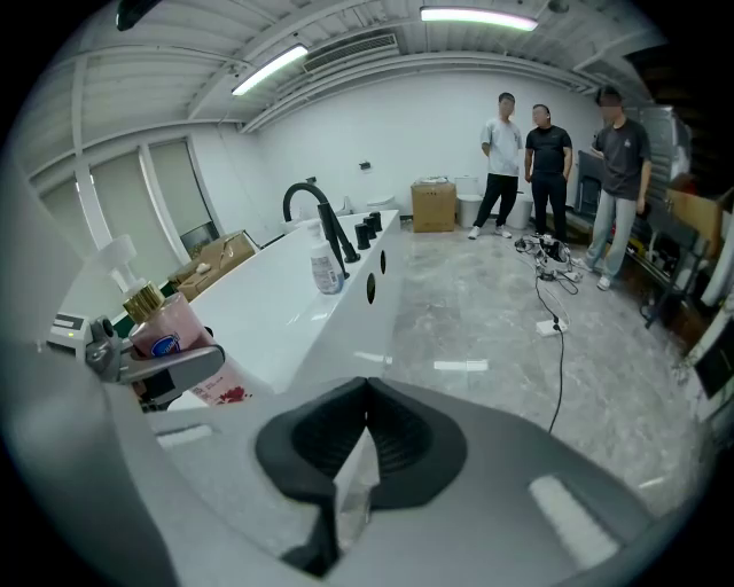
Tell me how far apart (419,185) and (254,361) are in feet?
8.650

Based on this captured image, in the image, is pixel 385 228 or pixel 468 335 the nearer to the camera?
pixel 385 228

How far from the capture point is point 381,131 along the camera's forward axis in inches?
89.49

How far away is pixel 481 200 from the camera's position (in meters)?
2.059

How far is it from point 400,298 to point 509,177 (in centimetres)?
201.4

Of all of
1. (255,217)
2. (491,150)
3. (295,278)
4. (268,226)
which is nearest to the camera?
(295,278)

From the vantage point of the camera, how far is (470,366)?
75.4 centimetres

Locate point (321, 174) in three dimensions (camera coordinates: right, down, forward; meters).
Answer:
(-0.932, -2.307, 2.948)

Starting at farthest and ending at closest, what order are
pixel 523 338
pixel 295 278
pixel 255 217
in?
pixel 255 217
pixel 295 278
pixel 523 338

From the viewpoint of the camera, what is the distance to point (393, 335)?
1012 millimetres

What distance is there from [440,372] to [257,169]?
178.59 inches

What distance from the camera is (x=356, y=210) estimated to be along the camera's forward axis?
10.633 ft

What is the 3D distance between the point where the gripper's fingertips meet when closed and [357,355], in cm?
40.4

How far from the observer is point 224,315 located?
669mm

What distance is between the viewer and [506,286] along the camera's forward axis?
1152mm

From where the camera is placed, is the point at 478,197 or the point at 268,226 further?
the point at 268,226

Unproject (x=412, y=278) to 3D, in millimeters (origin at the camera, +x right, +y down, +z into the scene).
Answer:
(375, -127, 1483)

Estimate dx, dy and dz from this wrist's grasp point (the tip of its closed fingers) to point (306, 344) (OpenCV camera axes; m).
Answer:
(-0.104, 0.040, 0.185)

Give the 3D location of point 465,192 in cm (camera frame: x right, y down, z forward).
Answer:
(153.8, -161.8, 235.1)

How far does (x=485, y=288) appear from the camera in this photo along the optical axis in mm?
1184

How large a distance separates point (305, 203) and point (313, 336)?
3.884 m

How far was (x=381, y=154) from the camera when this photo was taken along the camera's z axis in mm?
2516

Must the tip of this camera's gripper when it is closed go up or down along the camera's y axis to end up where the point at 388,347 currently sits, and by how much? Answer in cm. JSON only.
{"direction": "down", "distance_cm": 24.8}

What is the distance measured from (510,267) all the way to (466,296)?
673mm

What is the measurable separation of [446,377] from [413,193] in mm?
2233

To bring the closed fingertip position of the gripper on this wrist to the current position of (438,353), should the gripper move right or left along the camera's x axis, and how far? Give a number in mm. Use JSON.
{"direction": "right", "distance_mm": 374}

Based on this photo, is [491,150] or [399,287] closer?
[399,287]
